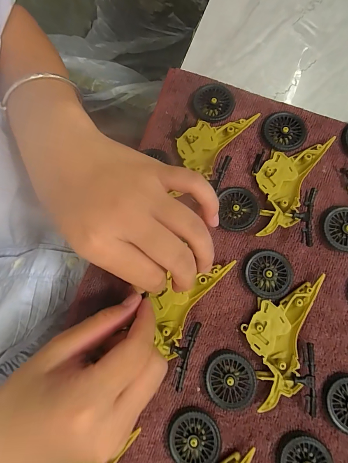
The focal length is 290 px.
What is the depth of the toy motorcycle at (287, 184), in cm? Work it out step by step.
Edges: (335, 136), (255, 235)
Actual span: about 10.8 cm
Apparent span = sqrt((335 - 255)^2 + (235 - 136)^2) = 127 px
Distance from the camera = focal length * actual span / apparent span = 290 * 10.8 / 127 = 24.7 cm
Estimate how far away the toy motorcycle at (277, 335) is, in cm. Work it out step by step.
Edges: (324, 274), (258, 412)
Actual span: about 11.8 cm
Apparent span = sqrt((324 - 258)^2 + (412 - 274)^2) = 153 px
Distance from the camera = focal length * actual span / apparent span = 290 * 11.8 / 153 = 22.4 cm
